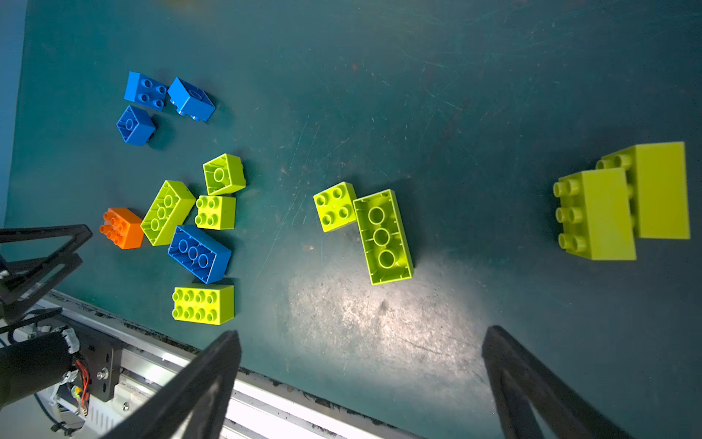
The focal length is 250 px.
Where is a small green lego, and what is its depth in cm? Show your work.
Position in the image: (335, 206)
Edge pixels: (331, 187), (343, 225)
Span in pixels = √((343 − 331)² + (225 − 187)²) = 40 px
Actual span ≈ 3.1 cm
Distance = focal length × actual span ÷ span in pixels = 250 × 3.1 ÷ 40 = 19.4 cm
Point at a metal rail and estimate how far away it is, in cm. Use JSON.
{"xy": [266, 395], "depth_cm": 23.8}
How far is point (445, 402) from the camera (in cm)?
18.9
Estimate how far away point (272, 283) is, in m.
0.246
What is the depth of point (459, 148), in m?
0.195
